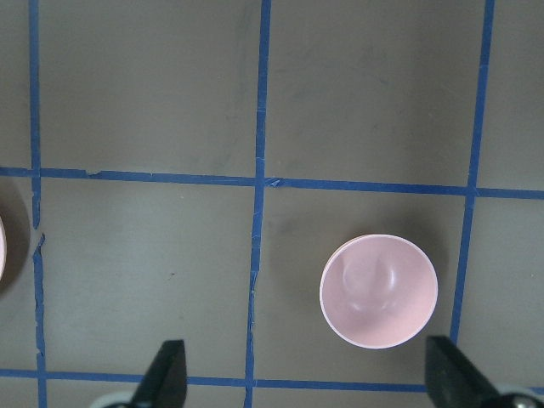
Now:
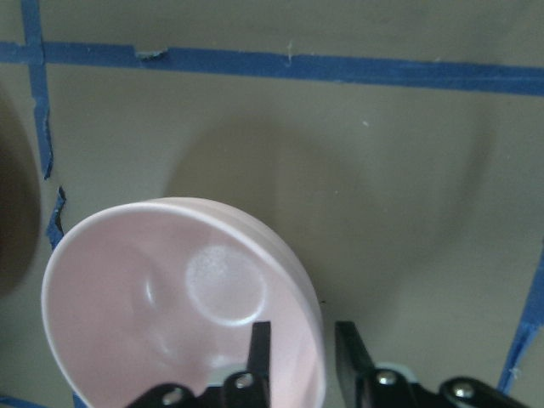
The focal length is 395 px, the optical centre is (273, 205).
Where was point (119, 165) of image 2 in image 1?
[75, 220]
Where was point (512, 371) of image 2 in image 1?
[252, 293]
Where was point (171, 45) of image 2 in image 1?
[102, 169]
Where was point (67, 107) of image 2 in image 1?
[50, 195]
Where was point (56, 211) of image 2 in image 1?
[39, 245]
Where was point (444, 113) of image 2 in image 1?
[209, 192]
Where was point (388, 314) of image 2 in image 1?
[200, 276]
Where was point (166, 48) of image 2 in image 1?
[99, 171]
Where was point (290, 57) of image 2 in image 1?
[151, 174]
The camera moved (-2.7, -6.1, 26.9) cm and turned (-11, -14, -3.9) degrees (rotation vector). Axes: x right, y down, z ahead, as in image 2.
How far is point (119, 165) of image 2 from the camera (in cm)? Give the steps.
Match in image 1: (75, 220)
Lens distortion: small
With the camera's turn undone = (75, 220) rotated by (11, 14, 3.9) degrees = (185, 136)
Shift in x = 185 - 119 = 66 px
Pixels from centre = 185 - 273 = -88 px
Depth = (focal length * move right - pixels from centre * move ahead) / shift = (395 * (-2.7) - (-88) * 26.9) / 66 = (-1066.5 - (-2367.2)) / 66 = 1300.7 / 66 = 19.7 cm
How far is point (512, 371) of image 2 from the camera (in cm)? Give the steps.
Match in image 1: (252, 293)
Lens distortion: small
With the camera's turn undone = (252, 293) rotated by (11, 14, 3.9) degrees = (346, 218)
Shift in x = 346 - 512 = -166 px
Pixels from centre = 346 - 273 = 73 px
Depth = (focal length * move right - pixels from centre * move ahead) / shift = (395 * (-2.7) - 73 * 26.9) / (-166) = (-1066.5 - 1963.7) / (-166) = -3030.2 / (-166) = 18.3 cm
